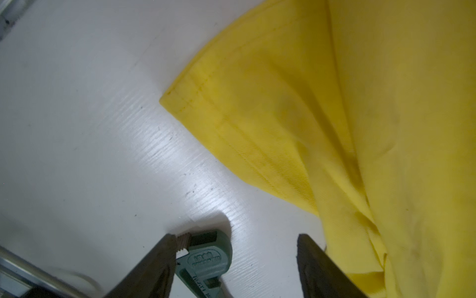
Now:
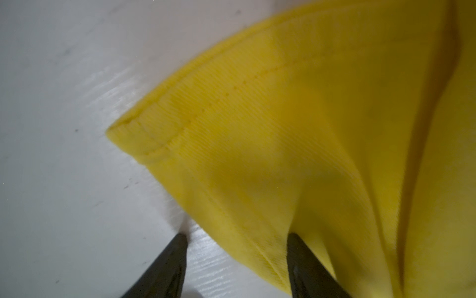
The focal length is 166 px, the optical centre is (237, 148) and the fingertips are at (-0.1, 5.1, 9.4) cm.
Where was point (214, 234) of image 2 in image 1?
[226, 162]
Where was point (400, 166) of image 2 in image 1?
[337, 91]
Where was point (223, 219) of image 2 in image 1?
[230, 150]
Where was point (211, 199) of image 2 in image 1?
[219, 136]
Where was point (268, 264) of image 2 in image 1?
[265, 180]
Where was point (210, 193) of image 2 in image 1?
[218, 132]
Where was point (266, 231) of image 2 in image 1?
[259, 155]
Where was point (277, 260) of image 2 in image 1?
[271, 176]
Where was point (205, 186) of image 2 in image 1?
[214, 127]
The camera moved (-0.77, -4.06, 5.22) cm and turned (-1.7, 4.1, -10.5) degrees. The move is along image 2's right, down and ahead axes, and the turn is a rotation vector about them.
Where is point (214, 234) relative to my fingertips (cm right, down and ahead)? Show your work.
Same point in image 1: (226, 162)
Lens distortion: small
Corrected for the turn = (226, 162) rotated by (1.7, -4.1, 10.5) degrees = (212, 154)
Parallax in y = 154 - 234 = -80 px
Pixels from centre = 154 - 148 = 6 px
Depth = (focal length × move down - pixels from centre × move ahead) / parallax = (166 × (-4.06) - 6 × 5.22) / (-80) = (-673.96 - 31.32) / (-80) = -705.28 / (-80) = 8.8 cm
Right of the camera ≈ -1.2 cm
Down from the camera ≈ 4.2 cm
Offset = (right, down, depth) - fingertips = (-1.2, 4.2, 8.8) - (-0.1, 5.1, 9.4) = (-1.1, -0.9, -0.6) cm
If I closed now, would that point be between the fingertips? maybe
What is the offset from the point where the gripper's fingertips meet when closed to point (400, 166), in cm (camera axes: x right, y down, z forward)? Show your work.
Same point in image 1: (337, 91)
Lens distortion: small
Corrected for the turn = (337, 91) rotated by (1.7, -4.1, 10.5) degrees = (331, 106)
Parallax in x = 331 - 400 = -69 px
Pixels from centre = 331 - 237 = 94 px
Depth = (focal length × move right - pixels from centre × move ahead) / parallax = (166 × (-0.77) - 94 × 5.22) / (-69) = (-127.82 - 490.68) / (-69) = -618.5 / (-69) = 9.0 cm
Right of the camera = (x - centre x) × depth / focal length = (400 - 237) × 9.0 / 166 = 8.8 cm
Down from the camera = (y - centre y) × depth / focal length = (166 - 148) × 9.0 / 166 = 1.0 cm
Offset = (right, down, depth) - fingertips = (8.8, 1.0, 9.0) - (-0.1, 5.1, 9.4) = (8.9, -4.1, -0.4) cm
If I closed now, would that point be between the fingertips? no
